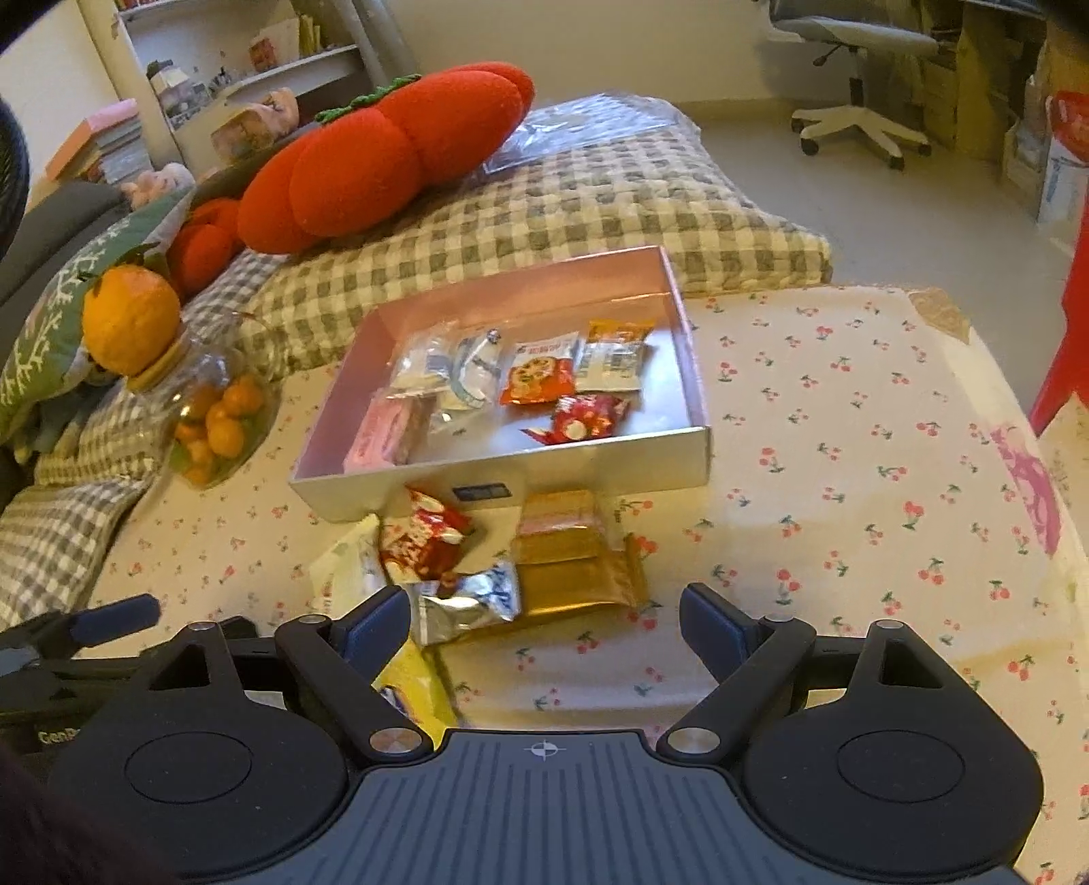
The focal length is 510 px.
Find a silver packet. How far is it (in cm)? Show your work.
Pixel: (463, 603)
Edge pixels: (456, 575), (470, 630)
Size in the image = sqrt((470 - 456)^2 + (630 - 575)^2) = 57 px
True size ≈ 2.8 cm
Distance = focal length * true size / size in the image = 510 * 2.8 / 57 = 25.1 cm
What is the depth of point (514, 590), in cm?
23.8
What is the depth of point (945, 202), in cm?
100.8
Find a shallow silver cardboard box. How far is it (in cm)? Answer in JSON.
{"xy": [493, 465], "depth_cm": 26.3}
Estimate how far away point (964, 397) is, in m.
0.25
